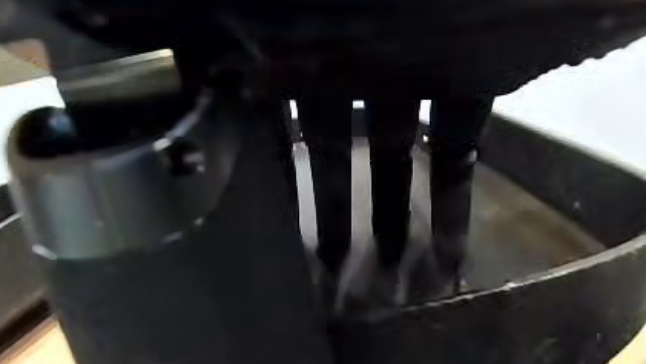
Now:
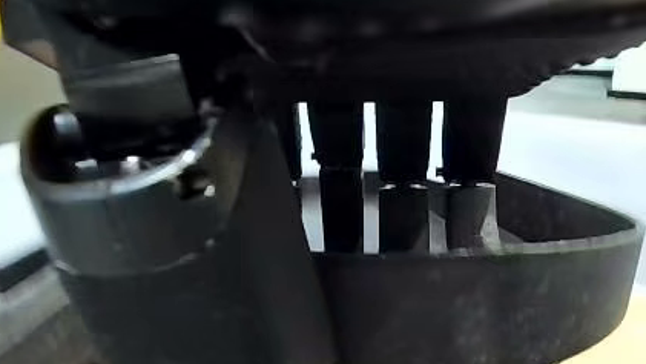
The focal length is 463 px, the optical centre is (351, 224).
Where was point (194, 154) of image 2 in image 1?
moved
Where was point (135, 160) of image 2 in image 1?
moved
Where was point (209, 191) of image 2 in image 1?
moved
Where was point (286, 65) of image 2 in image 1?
on the gripper
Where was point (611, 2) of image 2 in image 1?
on the gripper
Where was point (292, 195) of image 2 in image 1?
on the gripper
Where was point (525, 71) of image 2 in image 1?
on the gripper
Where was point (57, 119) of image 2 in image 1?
on the gripper
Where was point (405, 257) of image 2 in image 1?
on the gripper
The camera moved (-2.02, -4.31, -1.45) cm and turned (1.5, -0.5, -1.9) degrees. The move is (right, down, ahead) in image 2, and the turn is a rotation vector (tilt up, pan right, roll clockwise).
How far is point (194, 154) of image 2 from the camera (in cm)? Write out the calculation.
Same point in image 1: it moved, so can't triangulate
Depth by eye ≈ 5.7 cm
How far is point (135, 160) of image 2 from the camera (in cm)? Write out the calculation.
Same point in image 1: it moved, so can't triangulate
Depth by eye ≈ 6.0 cm
